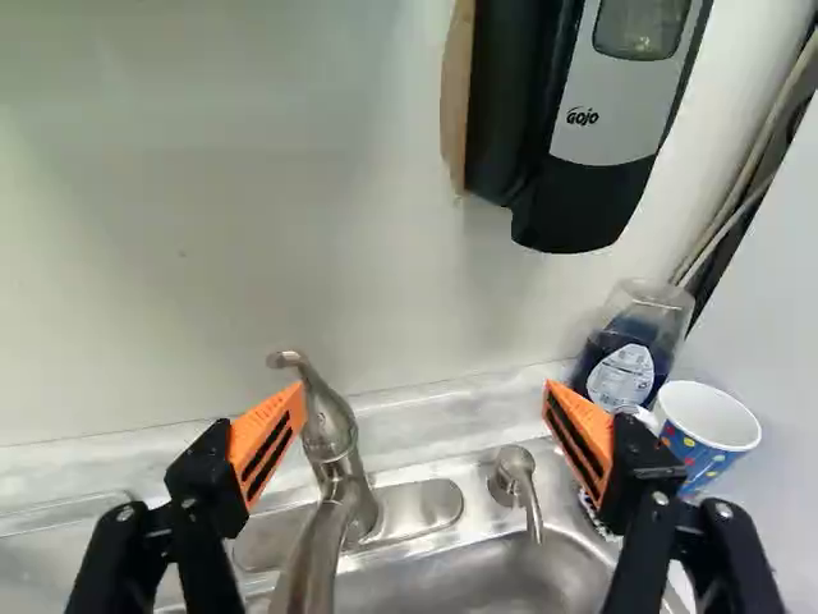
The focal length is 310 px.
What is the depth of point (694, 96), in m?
0.266
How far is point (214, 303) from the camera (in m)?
0.283
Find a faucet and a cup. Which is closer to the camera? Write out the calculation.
Faucet: pixel (345, 517), depth: about 22.0 cm
Cup: pixel (708, 429), depth: about 29.7 cm
Depths: 22.0 < 29.7
Closer: faucet
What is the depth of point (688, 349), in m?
0.367
